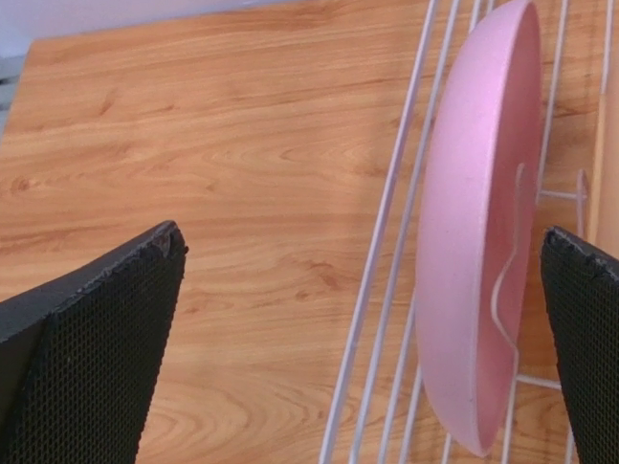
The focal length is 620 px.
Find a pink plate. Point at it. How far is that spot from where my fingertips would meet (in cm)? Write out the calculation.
Where the fingertips would meet: pixel (359, 243), depth ≈ 14.9 cm
Pink plate: pixel (483, 154), depth ≈ 19.2 cm
Ahead = object depth − fingertip depth = 19.2 − 14.9 = 4.3 cm
Right of the fingertips ≈ 3.8 cm
Down from the fingertips ≈ -2.2 cm
Total distance = √(ahead² + right² + down²) = √(4.3² + 3.8² + (-2.2)²) = 6.1 cm
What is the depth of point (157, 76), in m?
0.514
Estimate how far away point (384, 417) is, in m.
0.356
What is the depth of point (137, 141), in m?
0.487
